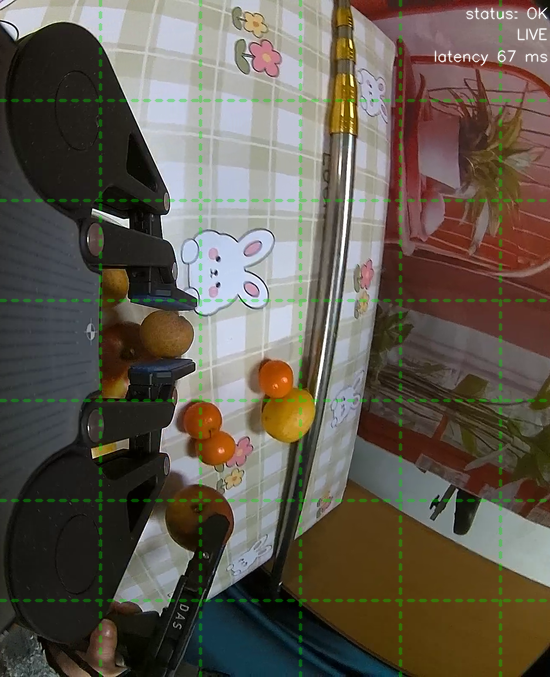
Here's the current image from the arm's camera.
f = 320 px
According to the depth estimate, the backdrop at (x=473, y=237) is 500 millimetres from the camera.
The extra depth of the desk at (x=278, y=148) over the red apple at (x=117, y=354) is 98 millimetres.
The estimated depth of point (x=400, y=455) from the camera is 779 millimetres.
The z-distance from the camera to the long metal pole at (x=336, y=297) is 356 millimetres.
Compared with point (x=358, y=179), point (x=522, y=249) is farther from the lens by 58 millimetres.
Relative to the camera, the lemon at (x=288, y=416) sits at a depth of 332 millimetres.
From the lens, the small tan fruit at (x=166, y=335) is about 143 millimetres away.
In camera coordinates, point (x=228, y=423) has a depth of 337 millimetres.
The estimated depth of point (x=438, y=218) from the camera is 546 millimetres.
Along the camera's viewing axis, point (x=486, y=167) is 427 millimetres out.
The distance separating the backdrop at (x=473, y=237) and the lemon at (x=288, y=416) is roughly 497 millimetres.
